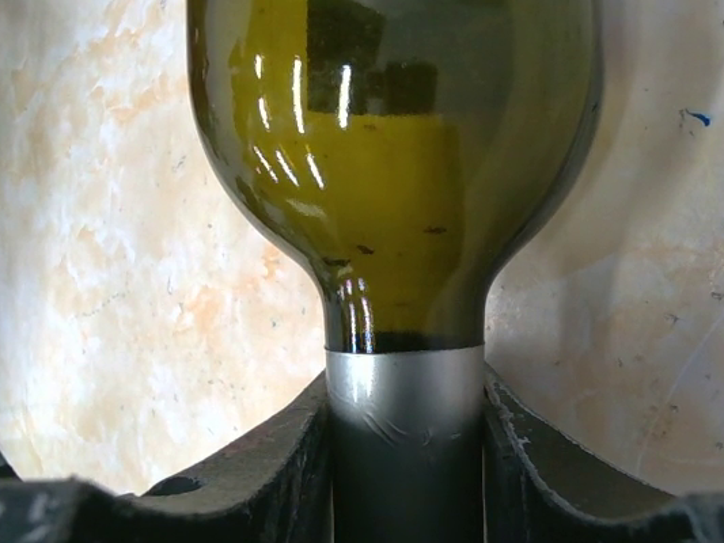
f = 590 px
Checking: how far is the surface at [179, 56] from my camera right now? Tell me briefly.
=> The depth is 24.8cm.
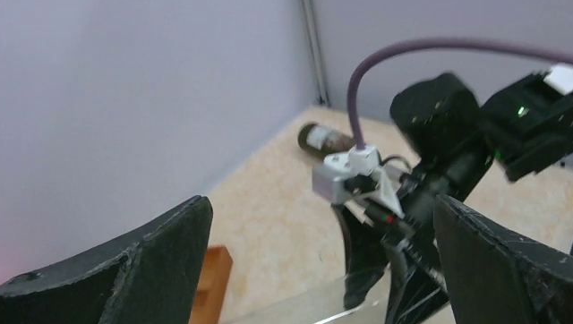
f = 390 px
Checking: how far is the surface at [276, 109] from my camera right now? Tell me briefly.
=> The depth is 105.1cm.
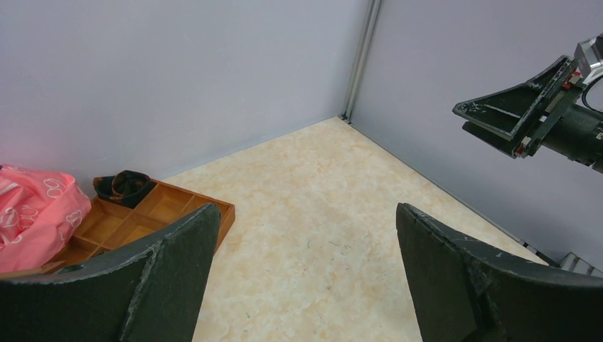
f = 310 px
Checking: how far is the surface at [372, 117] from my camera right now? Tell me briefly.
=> The depth is 103.2cm.
